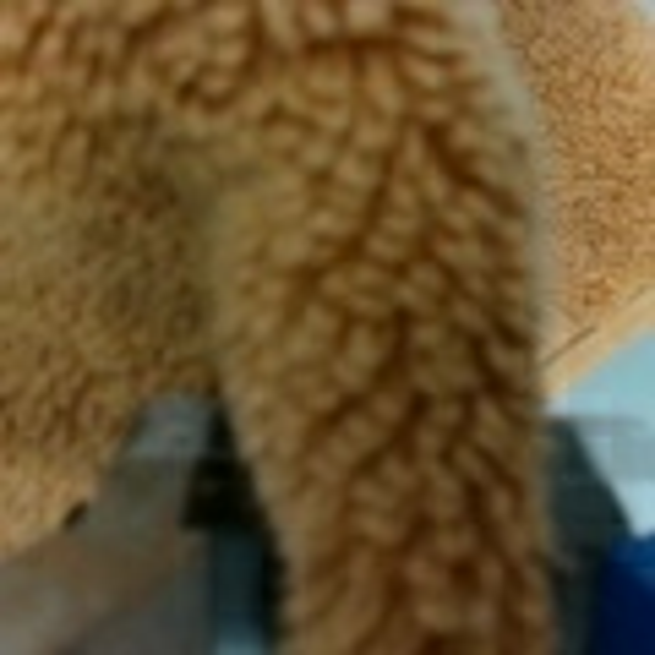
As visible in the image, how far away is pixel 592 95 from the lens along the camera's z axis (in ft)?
0.477

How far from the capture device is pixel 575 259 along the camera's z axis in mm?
158

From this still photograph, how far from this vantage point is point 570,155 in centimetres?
14.9

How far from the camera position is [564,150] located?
5.87 inches

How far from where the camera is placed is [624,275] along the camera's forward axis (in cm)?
16.0

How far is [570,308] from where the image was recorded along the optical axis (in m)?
0.163

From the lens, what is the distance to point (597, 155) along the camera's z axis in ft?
0.489

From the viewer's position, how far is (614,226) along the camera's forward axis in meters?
0.155

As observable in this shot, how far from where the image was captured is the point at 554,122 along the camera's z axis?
0.148m
